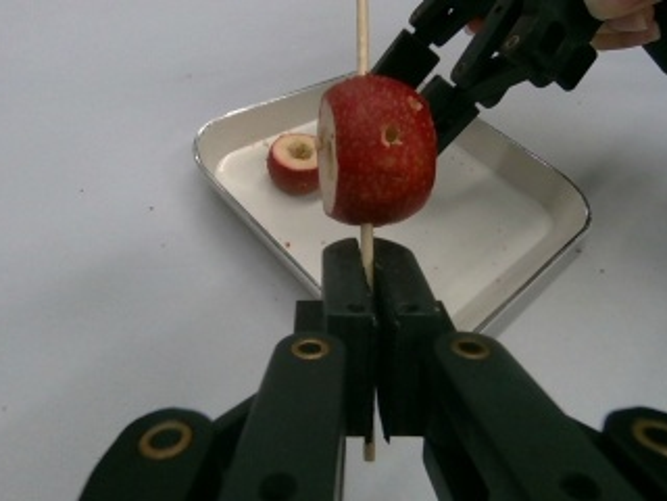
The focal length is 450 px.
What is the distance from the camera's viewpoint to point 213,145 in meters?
0.212

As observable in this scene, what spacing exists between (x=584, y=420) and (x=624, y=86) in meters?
0.303

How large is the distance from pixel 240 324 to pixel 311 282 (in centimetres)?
3.1

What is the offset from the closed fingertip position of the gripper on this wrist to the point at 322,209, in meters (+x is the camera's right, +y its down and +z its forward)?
(-0.011, -0.026, 0.095)

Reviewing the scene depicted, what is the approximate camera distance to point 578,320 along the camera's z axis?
7.79 inches

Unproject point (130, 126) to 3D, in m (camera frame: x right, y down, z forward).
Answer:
(-0.105, -0.064, 0.228)

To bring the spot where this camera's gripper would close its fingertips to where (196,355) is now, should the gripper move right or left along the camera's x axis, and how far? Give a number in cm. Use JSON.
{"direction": "left", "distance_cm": 5.3}

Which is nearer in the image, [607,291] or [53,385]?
[53,385]

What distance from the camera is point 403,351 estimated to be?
0.240ft

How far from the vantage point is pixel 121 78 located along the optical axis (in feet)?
0.833

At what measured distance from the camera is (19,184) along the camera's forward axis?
19.1 cm

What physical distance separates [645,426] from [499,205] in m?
0.189

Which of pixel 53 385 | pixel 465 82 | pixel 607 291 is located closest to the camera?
pixel 53 385

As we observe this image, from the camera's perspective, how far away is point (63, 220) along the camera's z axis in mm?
184

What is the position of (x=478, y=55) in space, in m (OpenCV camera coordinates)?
(0.052, -0.071, 0.166)

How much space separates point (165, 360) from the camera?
15.4 centimetres

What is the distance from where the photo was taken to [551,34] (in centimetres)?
15.4

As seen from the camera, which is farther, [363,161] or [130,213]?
[130,213]

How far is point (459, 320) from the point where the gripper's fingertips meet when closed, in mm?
86

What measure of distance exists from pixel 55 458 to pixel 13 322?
52 millimetres

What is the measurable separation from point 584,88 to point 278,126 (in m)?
0.249

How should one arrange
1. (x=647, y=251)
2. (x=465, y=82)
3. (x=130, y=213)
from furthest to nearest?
(x=647, y=251), (x=130, y=213), (x=465, y=82)

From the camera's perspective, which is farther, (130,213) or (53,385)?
(130,213)

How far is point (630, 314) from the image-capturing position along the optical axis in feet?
0.675

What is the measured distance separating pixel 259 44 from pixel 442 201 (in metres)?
0.173

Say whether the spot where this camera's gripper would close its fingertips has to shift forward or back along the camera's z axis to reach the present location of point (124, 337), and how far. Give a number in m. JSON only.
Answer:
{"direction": "forward", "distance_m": 0.042}

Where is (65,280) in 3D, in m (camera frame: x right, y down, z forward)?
(-0.101, 0.011, 0.166)
